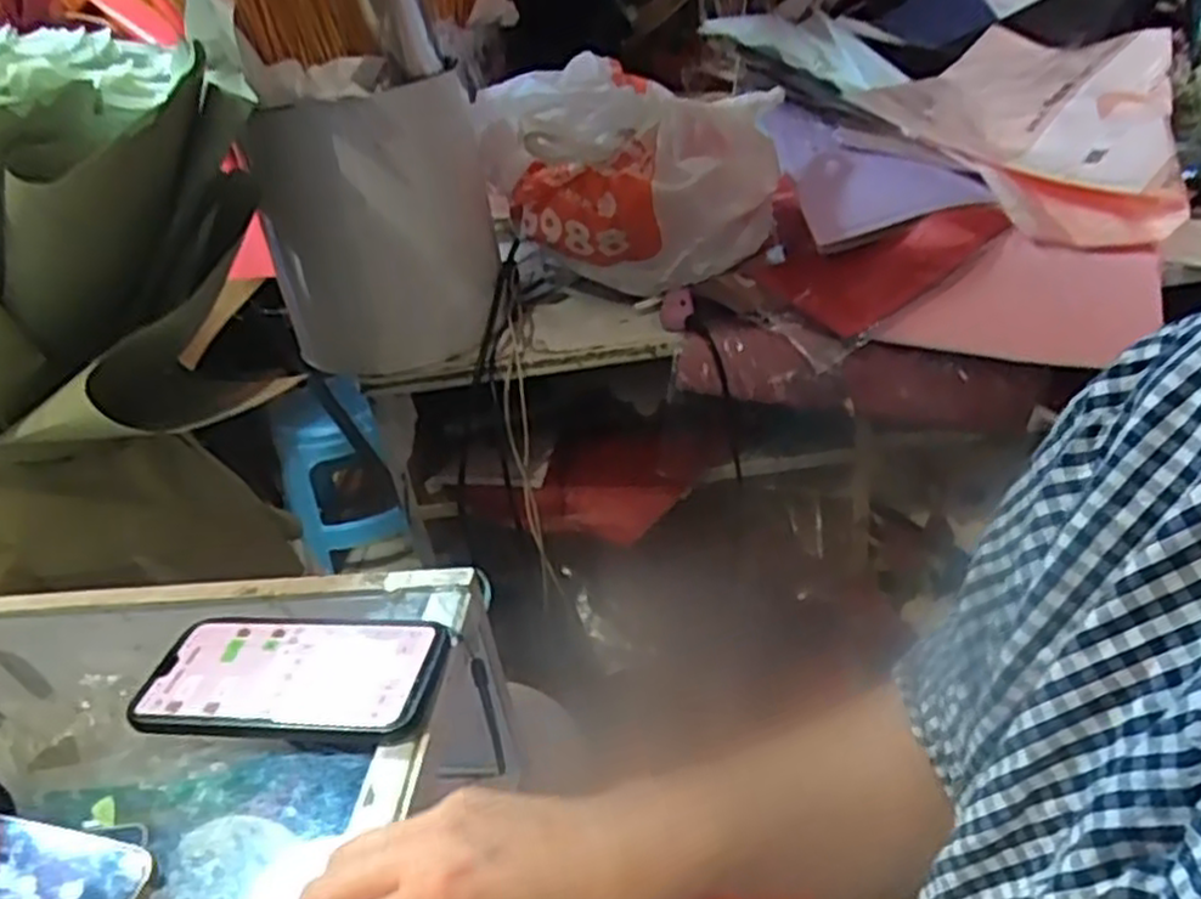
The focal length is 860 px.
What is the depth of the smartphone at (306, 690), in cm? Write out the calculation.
Opposite edges: (146, 680), (436, 686)
Real size across the view: about 15.5 cm
Apparent size = sqrt((436 - 146)^2 + (686 - 680)^2) = 290 px
Distance from the camera = focal length * real size / apparent size = 860 * 15.5 / 290 = 46.0 cm
